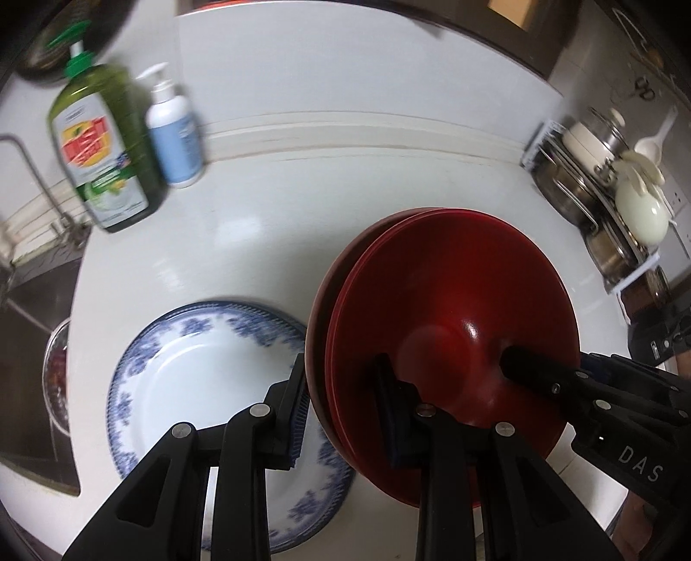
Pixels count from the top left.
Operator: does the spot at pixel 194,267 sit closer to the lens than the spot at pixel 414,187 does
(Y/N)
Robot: Y
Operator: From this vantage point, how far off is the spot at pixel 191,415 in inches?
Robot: 7.0 inches
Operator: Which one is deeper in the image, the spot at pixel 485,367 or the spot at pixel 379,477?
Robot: the spot at pixel 485,367
